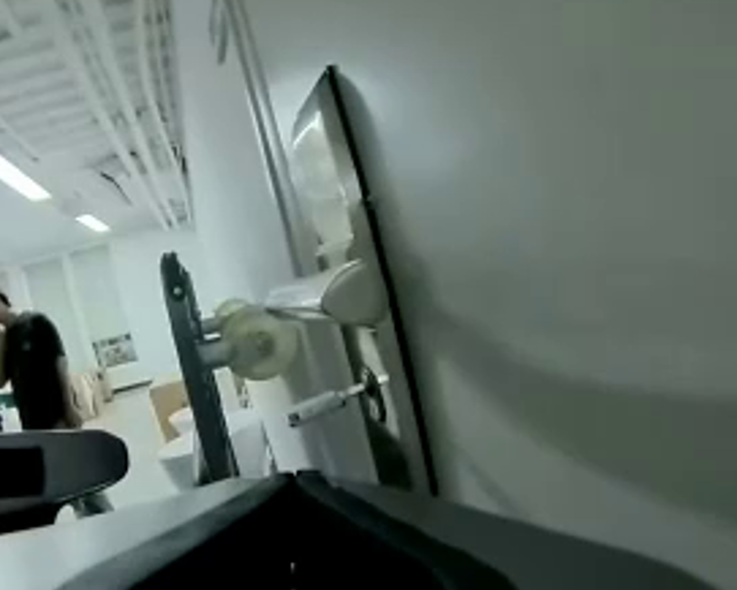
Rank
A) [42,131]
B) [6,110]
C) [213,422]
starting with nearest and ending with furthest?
[213,422] → [6,110] → [42,131]

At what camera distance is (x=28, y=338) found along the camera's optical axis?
1.70 metres

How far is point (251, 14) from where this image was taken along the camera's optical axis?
32.2 cm

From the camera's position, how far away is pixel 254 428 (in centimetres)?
222.4

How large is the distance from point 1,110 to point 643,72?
309.6 centimetres

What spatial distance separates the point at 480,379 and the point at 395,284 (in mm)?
74

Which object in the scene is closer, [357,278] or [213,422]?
[357,278]

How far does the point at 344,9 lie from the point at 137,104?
2515 mm

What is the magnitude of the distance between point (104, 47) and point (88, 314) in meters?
3.71

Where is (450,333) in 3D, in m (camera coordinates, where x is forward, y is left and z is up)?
(0.196, -0.039, -0.018)

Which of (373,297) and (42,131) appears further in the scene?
(42,131)

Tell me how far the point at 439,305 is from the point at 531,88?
108mm

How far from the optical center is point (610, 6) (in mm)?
83

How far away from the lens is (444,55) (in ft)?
0.46

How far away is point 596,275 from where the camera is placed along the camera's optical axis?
0.381 feet

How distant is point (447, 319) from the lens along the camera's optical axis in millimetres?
195

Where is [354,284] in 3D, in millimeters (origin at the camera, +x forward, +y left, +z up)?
(133, 4, 3)

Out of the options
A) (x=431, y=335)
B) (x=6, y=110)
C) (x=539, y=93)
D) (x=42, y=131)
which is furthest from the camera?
(x=42, y=131)

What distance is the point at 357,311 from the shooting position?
0.13 metres

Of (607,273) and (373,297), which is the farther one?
(373,297)

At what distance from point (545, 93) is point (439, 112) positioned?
52 mm

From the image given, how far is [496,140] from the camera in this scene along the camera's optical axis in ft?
0.44

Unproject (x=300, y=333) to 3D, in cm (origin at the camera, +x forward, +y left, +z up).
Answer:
(63.9, 10.6, -6.1)
